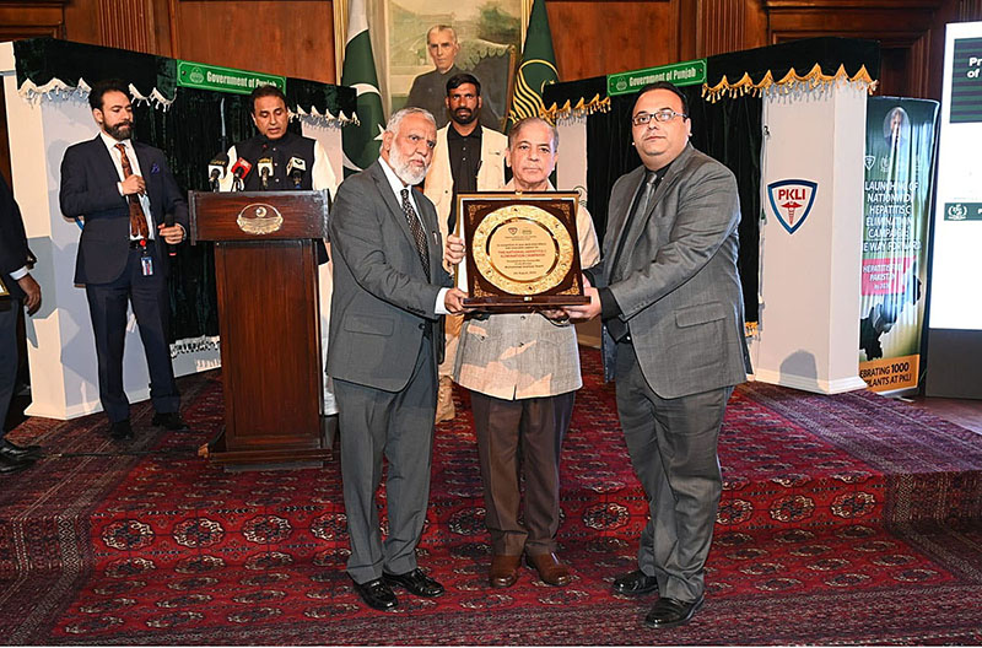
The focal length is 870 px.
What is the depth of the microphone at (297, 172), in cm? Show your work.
Opposite edges: (301, 158), (294, 189)
Real size across the view ≈ 14.7 cm
Size in pixels = √((301 − 294)² + (189 − 158)²) = 32 px
Depth = focal length × real size ÷ size in pixels = 870 × 14.7 ÷ 32 = 399.7 cm
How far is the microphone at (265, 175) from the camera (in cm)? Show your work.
Opposite edges: (263, 157), (267, 190)
Real size across the view ≈ 15.4 cm
Size in pixels = √((267 − 263)² + (190 − 157)²) = 33 px
Depth = focal length × real size ÷ size in pixels = 870 × 15.4 ÷ 33 = 406.0 cm
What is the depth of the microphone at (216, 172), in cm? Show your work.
Opposite edges: (220, 152), (214, 191)
Real size across the view ≈ 17.7 cm
Size in pixels = √((220 − 214)² + (191 − 152)²) = 39 px
Depth = focal length × real size ÷ size in pixels = 870 × 17.7 ÷ 39 = 394.8 cm
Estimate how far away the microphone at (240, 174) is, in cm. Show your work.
Opposite edges: (244, 159), (232, 191)
Real size across the view ≈ 15.8 cm
Size in pixels = √((244 − 232)² + (191 − 159)²) = 34 px
Depth = focal length × real size ÷ size in pixels = 870 × 15.8 ÷ 34 = 404.3 cm
